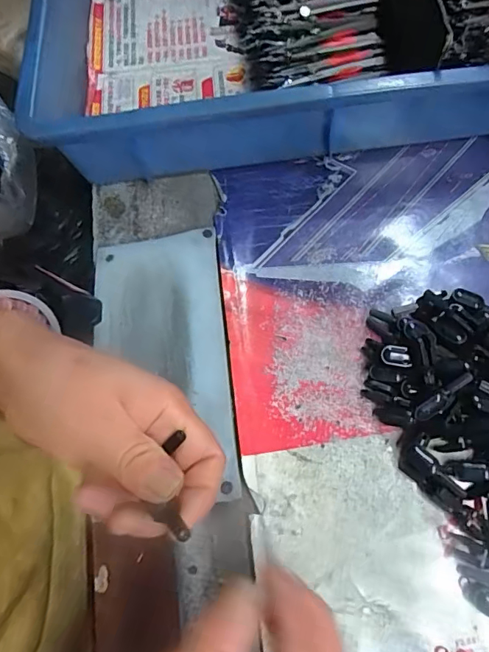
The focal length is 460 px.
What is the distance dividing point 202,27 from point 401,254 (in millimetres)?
310

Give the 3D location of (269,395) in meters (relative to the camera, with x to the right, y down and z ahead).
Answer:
(0.019, 0.047, 0.323)

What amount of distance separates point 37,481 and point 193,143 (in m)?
0.252

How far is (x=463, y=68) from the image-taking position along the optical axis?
30.0cm

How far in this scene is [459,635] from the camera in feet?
0.851

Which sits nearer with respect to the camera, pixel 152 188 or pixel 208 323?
pixel 208 323

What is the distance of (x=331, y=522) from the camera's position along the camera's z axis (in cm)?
29.0

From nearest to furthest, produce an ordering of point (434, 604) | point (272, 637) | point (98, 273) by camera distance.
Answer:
point (272, 637)
point (434, 604)
point (98, 273)

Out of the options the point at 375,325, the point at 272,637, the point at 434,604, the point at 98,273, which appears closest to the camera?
the point at 272,637

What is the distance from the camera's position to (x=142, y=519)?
227mm

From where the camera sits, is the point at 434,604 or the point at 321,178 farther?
the point at 321,178

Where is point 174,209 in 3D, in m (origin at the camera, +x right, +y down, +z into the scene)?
(-0.055, -0.098, 0.390)

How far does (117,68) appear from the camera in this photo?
1.470ft

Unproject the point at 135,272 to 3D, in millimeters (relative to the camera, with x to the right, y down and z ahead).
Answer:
(-80, -42, 362)

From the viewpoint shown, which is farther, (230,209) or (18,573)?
(230,209)

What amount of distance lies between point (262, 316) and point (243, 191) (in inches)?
4.49

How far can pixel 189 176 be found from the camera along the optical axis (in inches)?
15.45

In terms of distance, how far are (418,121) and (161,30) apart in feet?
0.925

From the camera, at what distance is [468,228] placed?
345 millimetres

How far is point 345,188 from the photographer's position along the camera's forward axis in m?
0.372

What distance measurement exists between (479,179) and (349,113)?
125 mm

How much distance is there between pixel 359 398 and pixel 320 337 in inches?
2.03

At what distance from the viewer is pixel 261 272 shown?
0.356 meters
